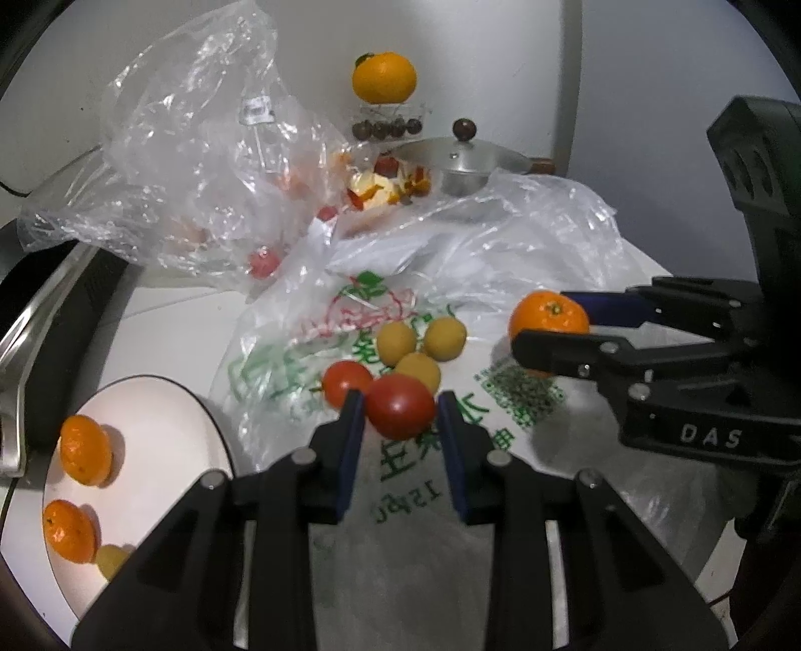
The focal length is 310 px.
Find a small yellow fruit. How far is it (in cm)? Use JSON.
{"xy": [415, 364], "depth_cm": 16.2}
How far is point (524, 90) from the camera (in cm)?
54.3
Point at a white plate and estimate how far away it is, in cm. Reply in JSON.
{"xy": [165, 439], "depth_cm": 13.3}
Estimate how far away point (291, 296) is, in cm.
17.7
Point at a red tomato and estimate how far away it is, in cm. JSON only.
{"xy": [399, 405], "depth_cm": 11.4}
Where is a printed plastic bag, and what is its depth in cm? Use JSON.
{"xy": [401, 577], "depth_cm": 10.0}
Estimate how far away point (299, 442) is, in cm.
14.6
